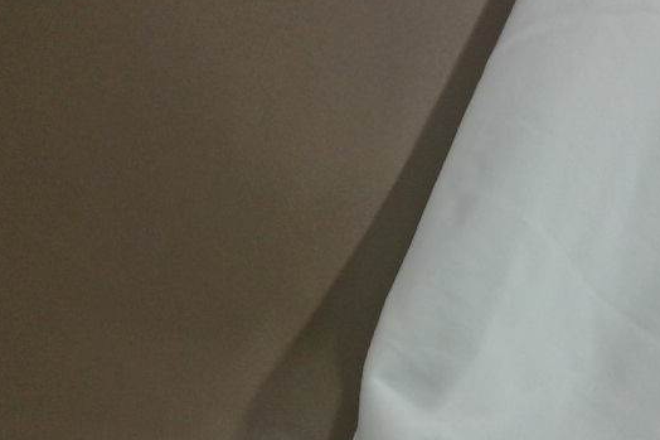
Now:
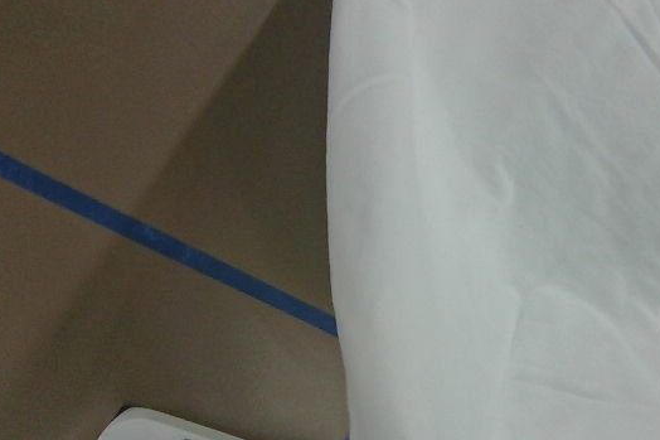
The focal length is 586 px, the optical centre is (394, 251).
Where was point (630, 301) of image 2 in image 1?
out of view
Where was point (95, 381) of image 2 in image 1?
out of view
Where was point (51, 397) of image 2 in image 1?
out of view
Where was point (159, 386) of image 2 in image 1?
out of view
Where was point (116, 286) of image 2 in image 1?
out of view
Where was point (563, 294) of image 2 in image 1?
out of view
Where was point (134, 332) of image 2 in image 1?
out of view
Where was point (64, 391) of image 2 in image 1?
out of view
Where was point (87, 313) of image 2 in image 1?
out of view
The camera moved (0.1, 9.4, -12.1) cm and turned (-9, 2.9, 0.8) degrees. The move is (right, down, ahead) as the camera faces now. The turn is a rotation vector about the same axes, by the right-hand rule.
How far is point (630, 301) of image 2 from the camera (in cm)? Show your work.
Same point in image 1: out of view, so can't triangulate
Depth ≈ 40.7 cm
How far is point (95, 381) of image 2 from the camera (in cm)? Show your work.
Same point in image 1: out of view, so can't triangulate
Depth ≈ 28.5 cm
